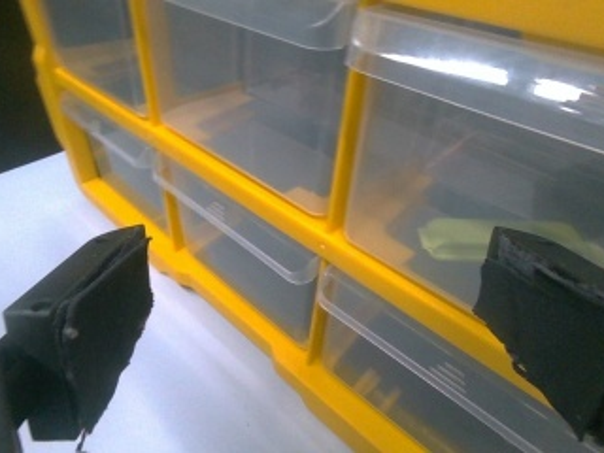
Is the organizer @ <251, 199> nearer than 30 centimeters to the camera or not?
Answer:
yes
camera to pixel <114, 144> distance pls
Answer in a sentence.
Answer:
Pixel <114, 144> is at a depth of 24.6 centimeters.
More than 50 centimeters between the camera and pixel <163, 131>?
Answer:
no
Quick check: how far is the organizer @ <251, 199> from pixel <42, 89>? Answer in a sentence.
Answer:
As the crow flies, the organizer @ <251, 199> to pixel <42, 89> is 22.0 centimeters.
